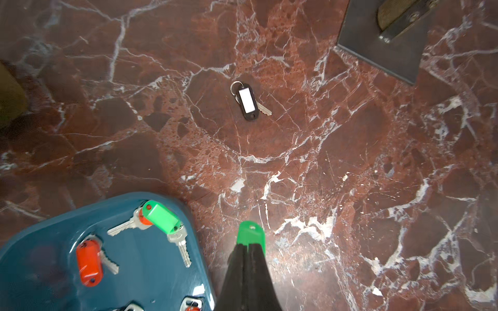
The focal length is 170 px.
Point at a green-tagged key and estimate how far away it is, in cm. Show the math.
Location: (156, 213)
Endpoints: (144, 203), (178, 229)
Apparent size = √((178 - 144)² + (229 - 203)²) = 43 px
True size ≈ 4.9 cm
Depth = focal length · true size / apparent size = 170 · 4.9 / 43 = 19.4 cm
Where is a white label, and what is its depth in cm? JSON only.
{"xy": [248, 104], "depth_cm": 23.7}
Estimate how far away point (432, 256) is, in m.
0.269
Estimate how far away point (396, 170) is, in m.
0.269
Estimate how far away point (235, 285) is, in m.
0.065
